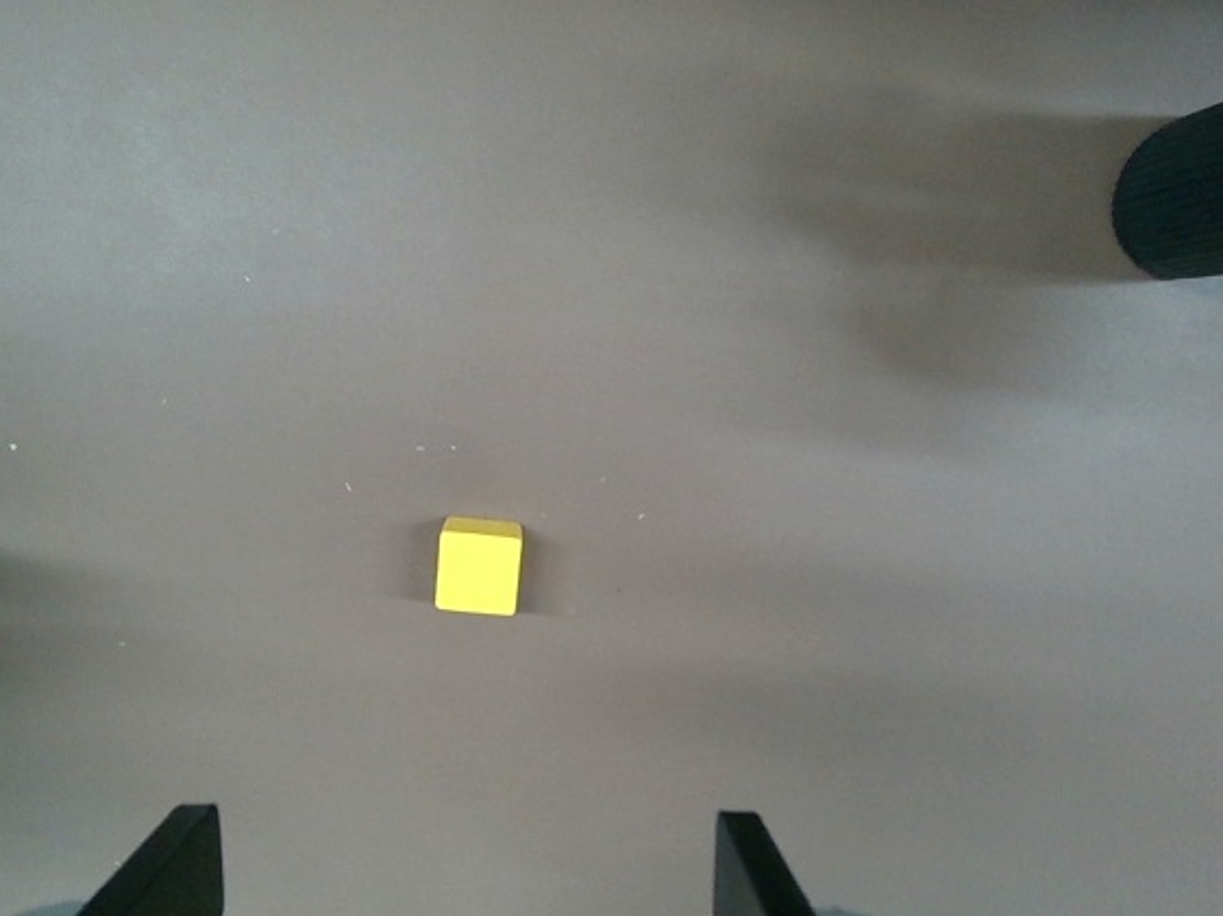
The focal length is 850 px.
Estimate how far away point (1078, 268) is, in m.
0.529
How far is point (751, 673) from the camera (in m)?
0.586
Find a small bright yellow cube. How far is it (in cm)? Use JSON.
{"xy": [479, 549], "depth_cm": 51.9}
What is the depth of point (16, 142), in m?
0.510
